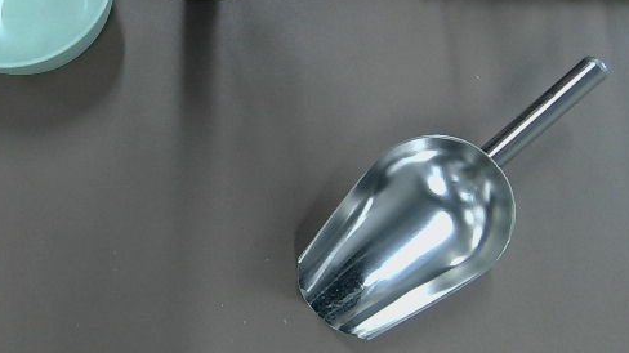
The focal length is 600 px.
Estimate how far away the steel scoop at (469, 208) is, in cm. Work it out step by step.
Actual span ~ 9.1 cm
Edges: (426, 135), (499, 258)
Span in the image = sqrt((499 - 426)**2 + (258 - 135)**2) = 143 px
Distance from the camera = focal length * actual span / span in the image = 600 * 9.1 / 143 = 38.2 cm
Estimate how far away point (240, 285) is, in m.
0.41
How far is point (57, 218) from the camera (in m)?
0.42
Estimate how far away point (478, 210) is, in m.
0.39
